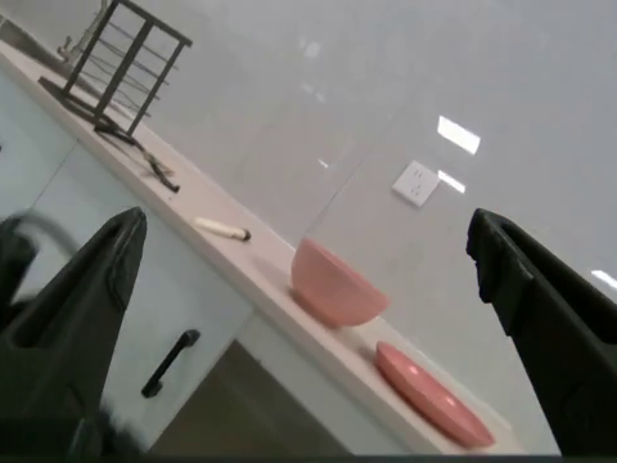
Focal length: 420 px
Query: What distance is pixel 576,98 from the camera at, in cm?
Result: 95.1 cm
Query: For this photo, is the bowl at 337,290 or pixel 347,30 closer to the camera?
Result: The bowl at 337,290
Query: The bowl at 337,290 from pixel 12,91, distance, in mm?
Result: 682 mm
